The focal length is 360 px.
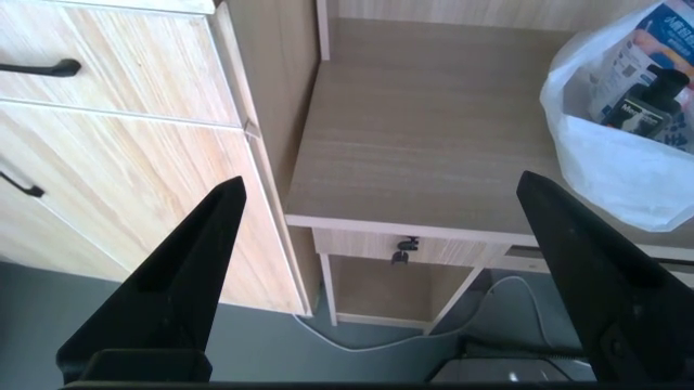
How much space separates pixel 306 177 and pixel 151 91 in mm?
212

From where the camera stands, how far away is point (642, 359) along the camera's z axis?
0.250 ft

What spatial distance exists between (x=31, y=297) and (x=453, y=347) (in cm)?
137.2

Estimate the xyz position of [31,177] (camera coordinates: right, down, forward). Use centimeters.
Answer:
(-52.1, -4.2, 58.2)

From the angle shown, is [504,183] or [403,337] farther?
[403,337]

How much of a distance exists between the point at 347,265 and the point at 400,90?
23.32 inches

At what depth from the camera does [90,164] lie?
515mm

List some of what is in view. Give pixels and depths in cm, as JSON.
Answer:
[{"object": "drawers", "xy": [108, 129], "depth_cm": 43.8}]

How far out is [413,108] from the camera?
0.58m

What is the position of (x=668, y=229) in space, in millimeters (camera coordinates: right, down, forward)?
(400, 34, 450)

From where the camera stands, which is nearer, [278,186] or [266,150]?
[266,150]

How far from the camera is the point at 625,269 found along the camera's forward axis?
8.6 centimetres

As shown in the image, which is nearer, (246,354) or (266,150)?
(266,150)

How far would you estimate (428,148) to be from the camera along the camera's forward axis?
1.757ft

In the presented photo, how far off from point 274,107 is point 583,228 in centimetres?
42.7

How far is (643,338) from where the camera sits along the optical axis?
0.250ft

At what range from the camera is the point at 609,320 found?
0.281ft

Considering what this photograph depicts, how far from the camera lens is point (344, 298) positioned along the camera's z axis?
101.1 centimetres
